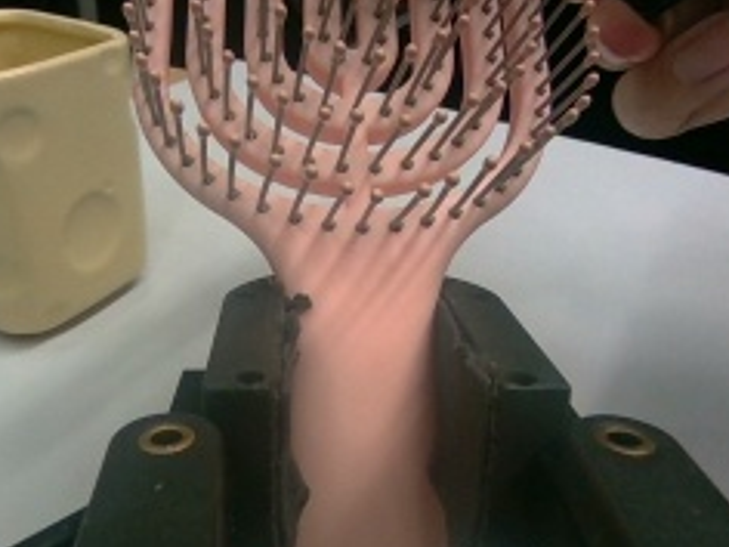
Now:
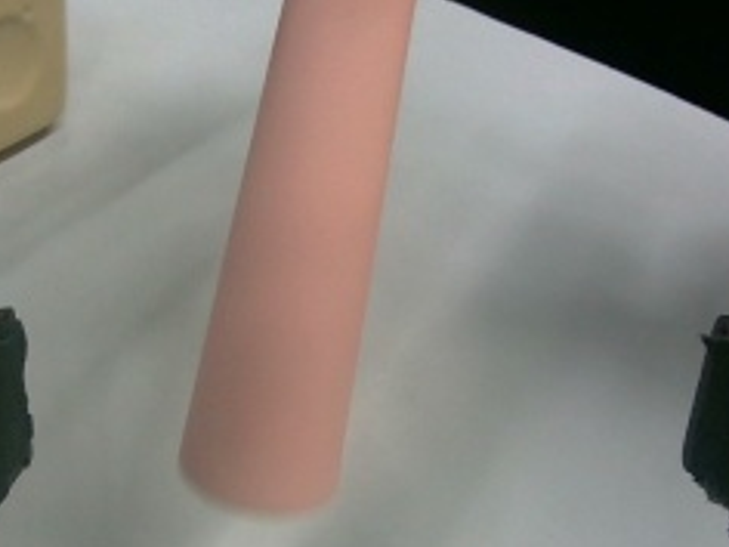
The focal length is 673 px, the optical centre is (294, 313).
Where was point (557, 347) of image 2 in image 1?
hidden
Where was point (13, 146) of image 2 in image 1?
[102, 301]
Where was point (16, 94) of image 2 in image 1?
[102, 256]
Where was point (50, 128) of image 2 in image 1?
[134, 282]
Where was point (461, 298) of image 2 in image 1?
hidden
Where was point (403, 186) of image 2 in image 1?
hidden
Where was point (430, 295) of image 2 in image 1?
hidden
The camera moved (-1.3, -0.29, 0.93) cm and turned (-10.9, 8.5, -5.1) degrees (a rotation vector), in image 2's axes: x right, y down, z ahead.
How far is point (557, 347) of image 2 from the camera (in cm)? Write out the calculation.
In image 1: hidden, so can't triangulate
Depth ≈ 25.9 cm
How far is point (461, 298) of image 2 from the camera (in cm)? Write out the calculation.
In image 1: hidden, so can't triangulate
Depth ≈ 26.7 cm
